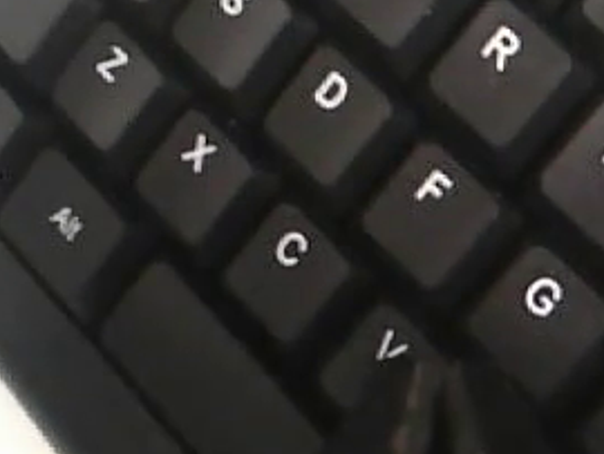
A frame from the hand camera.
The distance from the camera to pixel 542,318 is 13 cm.
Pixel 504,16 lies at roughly 13 cm from the camera.
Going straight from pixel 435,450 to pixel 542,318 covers 4 cm.
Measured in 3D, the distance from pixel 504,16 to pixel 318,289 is 4 cm.
